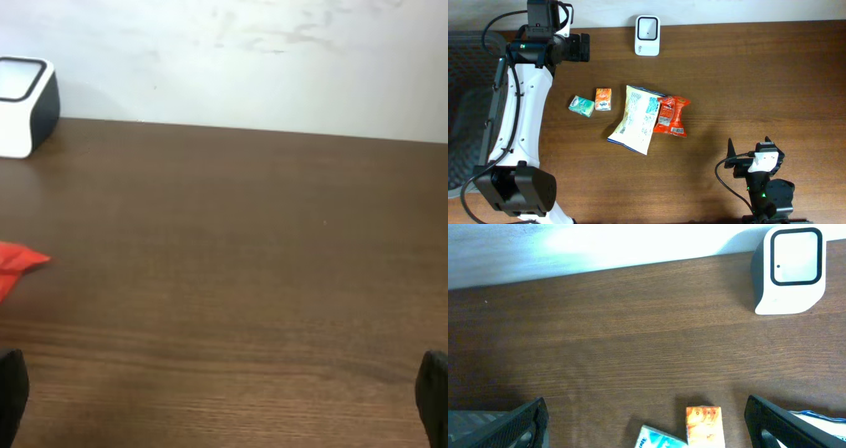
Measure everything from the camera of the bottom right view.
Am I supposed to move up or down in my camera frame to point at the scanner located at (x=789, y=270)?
up

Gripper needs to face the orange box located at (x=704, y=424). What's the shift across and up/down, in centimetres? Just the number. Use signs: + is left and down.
[-8.6, 18.0]

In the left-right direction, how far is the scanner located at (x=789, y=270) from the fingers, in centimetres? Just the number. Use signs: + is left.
-22.1

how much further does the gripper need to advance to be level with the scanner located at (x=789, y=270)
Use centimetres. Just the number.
25.5

